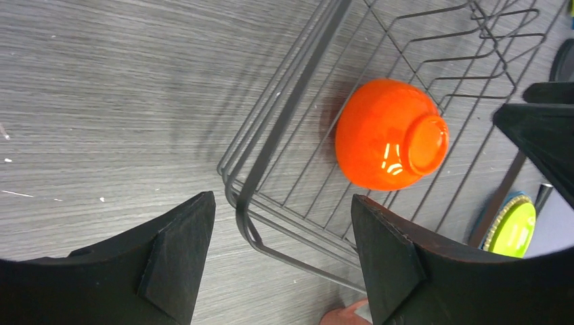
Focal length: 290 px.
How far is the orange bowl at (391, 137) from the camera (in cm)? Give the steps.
True size ≈ 9.7 cm
Opposite edges: (339, 163), (435, 106)
Apparent size = sqrt((435 - 339)^2 + (163 - 106)^2) = 112 px
Distance = focal length * true size / apparent size = 290 * 9.7 / 112 = 25.1 cm
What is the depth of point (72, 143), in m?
0.19
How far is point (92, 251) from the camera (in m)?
0.07
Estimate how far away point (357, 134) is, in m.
0.25
